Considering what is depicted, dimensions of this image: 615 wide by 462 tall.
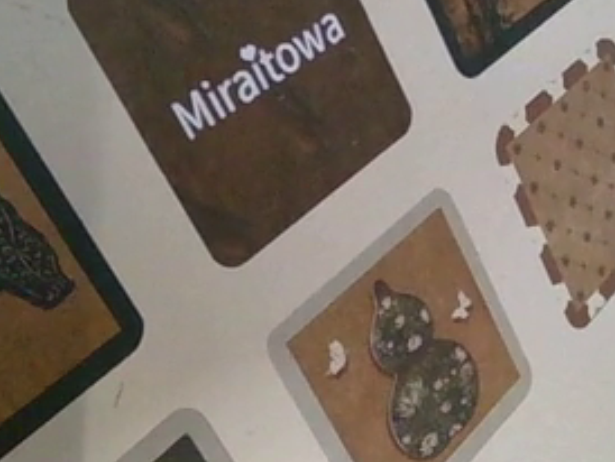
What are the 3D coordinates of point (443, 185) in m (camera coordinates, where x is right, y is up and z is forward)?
(0.021, 0.007, 0.139)

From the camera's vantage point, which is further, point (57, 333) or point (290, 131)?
point (290, 131)

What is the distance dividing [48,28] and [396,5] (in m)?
0.056

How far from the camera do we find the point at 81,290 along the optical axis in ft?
0.324

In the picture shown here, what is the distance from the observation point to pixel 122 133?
4.11 inches

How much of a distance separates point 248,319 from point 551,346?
6.6 centimetres

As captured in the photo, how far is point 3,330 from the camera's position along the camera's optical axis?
93 mm

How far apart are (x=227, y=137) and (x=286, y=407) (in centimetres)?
3.6

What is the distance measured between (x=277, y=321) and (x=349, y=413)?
0.018 m

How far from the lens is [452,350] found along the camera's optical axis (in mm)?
137

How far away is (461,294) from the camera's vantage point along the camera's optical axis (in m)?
0.139

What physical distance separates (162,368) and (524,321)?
0.070m

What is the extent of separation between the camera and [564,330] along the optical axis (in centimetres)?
15.7

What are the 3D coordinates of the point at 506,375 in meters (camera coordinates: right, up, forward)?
(0.033, -0.024, 0.145)

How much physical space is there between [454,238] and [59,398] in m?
0.068

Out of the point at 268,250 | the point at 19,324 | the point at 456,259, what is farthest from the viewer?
the point at 456,259

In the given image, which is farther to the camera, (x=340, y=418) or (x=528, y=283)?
(x=528, y=283)

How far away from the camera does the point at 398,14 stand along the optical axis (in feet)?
0.439

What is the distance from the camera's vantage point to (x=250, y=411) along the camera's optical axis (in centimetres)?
11.3

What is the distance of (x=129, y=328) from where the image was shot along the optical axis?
4.02 inches

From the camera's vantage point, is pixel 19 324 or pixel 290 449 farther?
pixel 290 449

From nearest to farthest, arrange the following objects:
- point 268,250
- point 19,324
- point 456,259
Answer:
point 19,324 → point 268,250 → point 456,259

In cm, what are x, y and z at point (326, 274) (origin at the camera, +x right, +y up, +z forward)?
(0.3, -0.6, 12.2)
